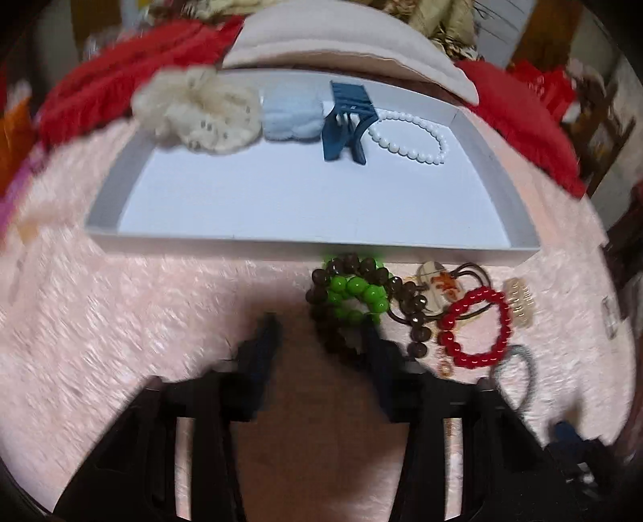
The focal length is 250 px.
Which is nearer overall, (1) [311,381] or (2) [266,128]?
(1) [311,381]

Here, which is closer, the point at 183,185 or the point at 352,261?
the point at 352,261

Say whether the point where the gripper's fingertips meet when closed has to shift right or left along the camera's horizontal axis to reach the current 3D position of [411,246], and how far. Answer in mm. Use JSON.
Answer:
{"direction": "right", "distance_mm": 49}

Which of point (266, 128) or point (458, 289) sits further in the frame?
point (266, 128)

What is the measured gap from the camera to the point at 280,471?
0.295ft

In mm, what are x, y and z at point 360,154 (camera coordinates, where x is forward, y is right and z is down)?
(179, 33, -85)

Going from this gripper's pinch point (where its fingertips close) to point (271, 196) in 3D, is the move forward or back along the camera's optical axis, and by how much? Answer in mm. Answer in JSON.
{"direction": "forward", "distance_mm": 29}

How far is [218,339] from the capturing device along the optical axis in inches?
4.62

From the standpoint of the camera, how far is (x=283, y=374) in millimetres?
114

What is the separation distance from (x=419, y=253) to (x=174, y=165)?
193 millimetres

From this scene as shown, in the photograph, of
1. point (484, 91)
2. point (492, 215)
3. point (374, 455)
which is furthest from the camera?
point (484, 91)

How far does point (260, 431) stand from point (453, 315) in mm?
124

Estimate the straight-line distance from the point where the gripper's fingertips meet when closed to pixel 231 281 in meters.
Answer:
0.054

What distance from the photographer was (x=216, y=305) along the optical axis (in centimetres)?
12.5

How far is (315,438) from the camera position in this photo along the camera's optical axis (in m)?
0.101

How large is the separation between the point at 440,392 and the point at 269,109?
203mm

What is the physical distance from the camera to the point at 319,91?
0.225 meters

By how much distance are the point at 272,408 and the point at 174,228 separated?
0.404 feet

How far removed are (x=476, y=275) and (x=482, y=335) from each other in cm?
4.4

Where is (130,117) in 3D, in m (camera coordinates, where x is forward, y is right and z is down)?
(0.200, -0.234, -0.180)

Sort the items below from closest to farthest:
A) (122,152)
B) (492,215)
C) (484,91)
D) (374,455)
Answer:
1. (374,455)
2. (122,152)
3. (492,215)
4. (484,91)

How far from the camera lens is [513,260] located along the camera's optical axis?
0.501 feet

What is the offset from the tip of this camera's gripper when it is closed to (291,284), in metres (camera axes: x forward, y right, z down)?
(0.006, -0.015, -0.023)

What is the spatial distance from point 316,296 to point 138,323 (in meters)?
0.106

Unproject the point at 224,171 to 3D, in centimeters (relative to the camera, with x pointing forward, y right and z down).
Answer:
(16.6, -6.9, -6.8)

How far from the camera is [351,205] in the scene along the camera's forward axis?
0.541ft

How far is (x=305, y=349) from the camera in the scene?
12.1cm
